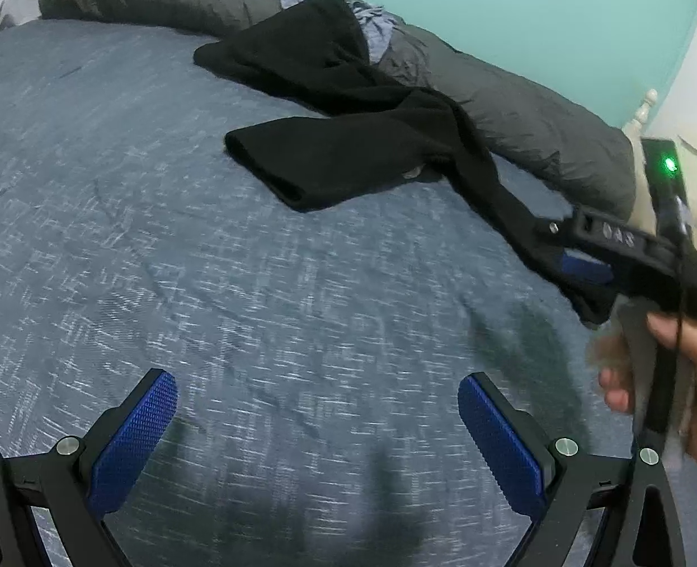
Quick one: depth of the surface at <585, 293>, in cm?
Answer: 41.9
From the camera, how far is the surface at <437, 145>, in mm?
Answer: 442
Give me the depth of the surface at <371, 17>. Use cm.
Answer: 56.5
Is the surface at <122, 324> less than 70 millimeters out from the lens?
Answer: no
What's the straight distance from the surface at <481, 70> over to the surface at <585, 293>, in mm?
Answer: 612
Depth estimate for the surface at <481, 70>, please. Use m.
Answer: 0.703
